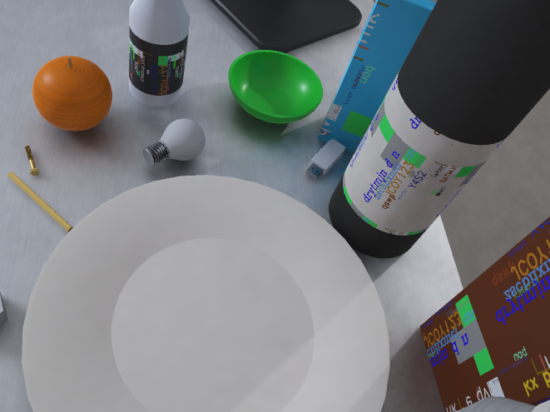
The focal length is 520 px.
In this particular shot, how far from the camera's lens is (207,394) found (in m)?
0.36

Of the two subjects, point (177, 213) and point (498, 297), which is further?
point (177, 213)

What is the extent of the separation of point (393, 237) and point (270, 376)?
0.501 feet

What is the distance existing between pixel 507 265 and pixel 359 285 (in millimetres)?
125

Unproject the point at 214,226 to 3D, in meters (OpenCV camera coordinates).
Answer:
(-0.051, 0.017, 0.434)

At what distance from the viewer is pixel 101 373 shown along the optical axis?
34.8cm

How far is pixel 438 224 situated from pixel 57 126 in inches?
14.15

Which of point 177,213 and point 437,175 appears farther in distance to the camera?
point 177,213

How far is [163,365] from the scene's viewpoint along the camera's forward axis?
363 mm

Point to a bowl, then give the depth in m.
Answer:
(275, 86), 0.555 m

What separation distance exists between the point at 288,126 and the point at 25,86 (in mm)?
254

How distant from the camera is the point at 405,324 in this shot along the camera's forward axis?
43.1 cm

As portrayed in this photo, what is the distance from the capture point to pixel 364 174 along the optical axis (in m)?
0.41

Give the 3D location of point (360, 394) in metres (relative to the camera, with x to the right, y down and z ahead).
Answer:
(0.061, 0.135, 0.373)

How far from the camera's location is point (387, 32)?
16.46 inches

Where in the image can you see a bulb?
(177,142)

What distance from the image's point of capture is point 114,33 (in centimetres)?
55.0

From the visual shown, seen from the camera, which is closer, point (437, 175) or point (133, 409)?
point (133, 409)

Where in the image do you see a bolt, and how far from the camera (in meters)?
(32, 162), 0.430 meters

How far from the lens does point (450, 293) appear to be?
0.46m
